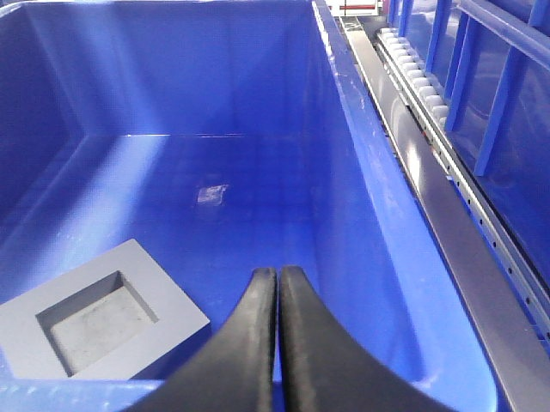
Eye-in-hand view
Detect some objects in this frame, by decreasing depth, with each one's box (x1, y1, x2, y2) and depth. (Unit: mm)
blue plastic bin: [0, 0, 498, 412]; 570 mm
blue plastic bin: [388, 0, 550, 292]; 458 mm
gray square block: [0, 239, 210, 379]; 266 mm

